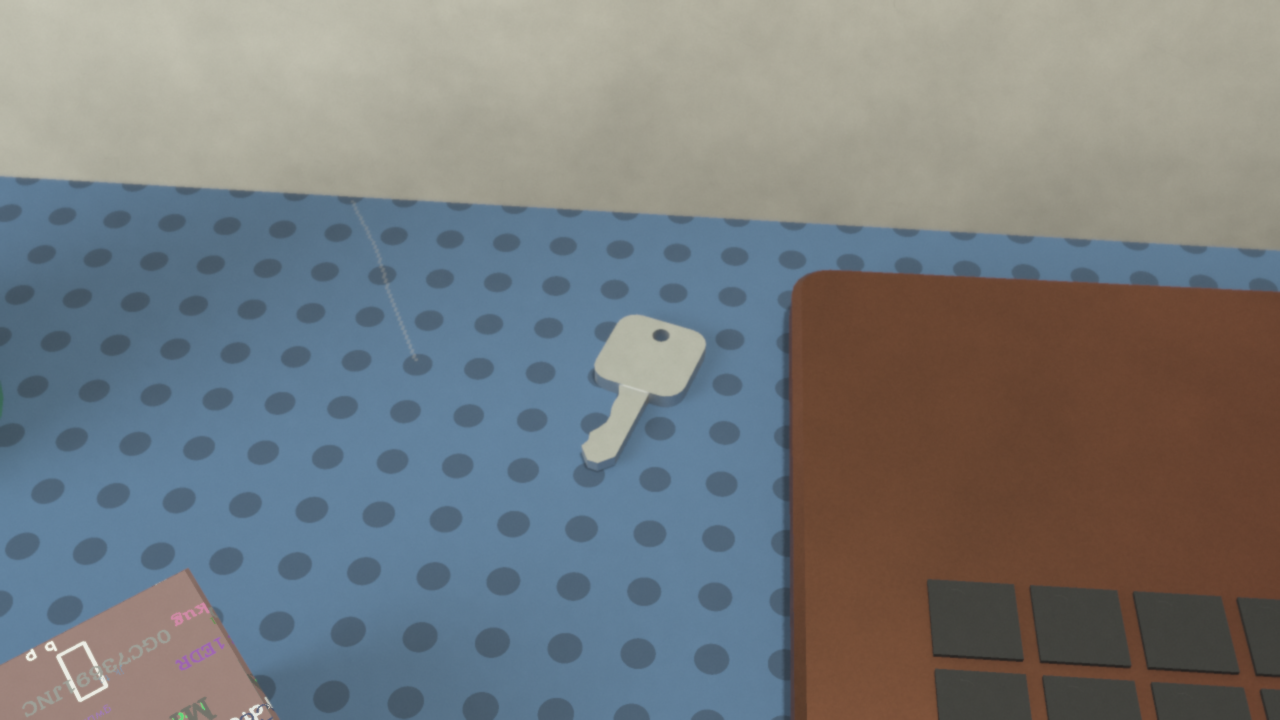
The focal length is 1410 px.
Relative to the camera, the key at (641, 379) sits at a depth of 12.3 in.
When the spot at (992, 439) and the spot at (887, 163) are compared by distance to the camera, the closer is the spot at (992, 439).
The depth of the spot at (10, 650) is 10.6 in.
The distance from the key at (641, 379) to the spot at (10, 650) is 5.4 in.
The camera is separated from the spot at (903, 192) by 20.7 in.
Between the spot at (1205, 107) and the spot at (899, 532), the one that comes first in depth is the spot at (899, 532).
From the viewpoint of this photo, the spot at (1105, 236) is 21.0 in away.
